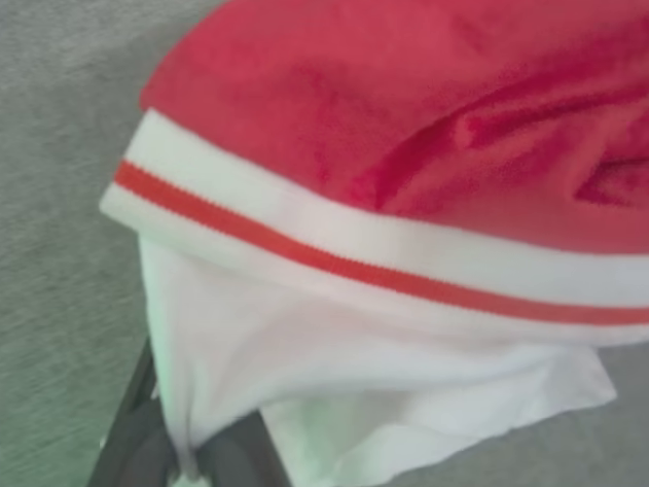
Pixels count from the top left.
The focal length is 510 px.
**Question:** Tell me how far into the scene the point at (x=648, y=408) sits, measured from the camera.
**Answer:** 16.0 centimeters.

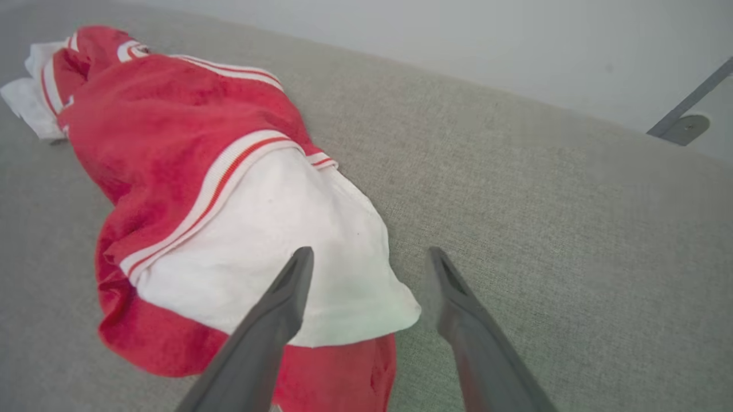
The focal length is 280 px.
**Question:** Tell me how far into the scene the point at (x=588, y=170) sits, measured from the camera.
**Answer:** 22.6 centimeters.

